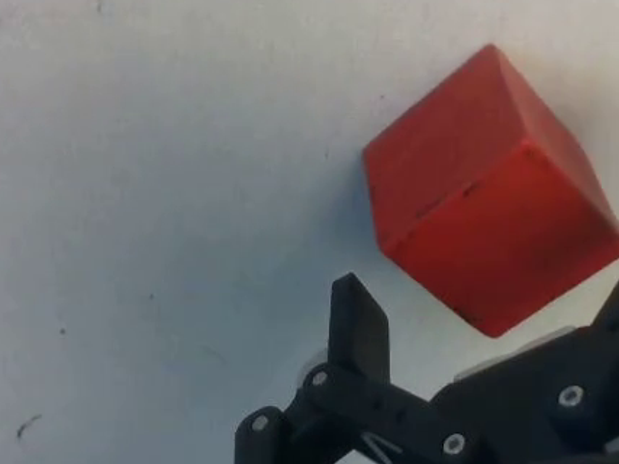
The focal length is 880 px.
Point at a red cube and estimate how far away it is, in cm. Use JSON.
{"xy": [492, 187], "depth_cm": 21.7}
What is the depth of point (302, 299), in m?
0.30
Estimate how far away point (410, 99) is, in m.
0.25
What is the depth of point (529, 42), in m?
0.25
